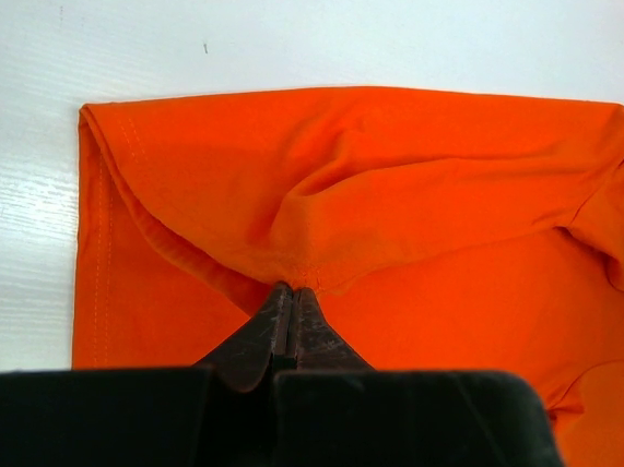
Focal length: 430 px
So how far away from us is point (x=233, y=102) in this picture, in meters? ~0.278 m
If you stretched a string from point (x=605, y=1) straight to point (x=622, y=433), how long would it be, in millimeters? ~444 mm
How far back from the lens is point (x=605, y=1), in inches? ~17.4 in
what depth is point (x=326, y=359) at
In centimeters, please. ~8.1 cm
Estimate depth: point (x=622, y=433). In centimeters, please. ~42.7 cm
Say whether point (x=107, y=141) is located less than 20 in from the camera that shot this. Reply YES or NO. YES
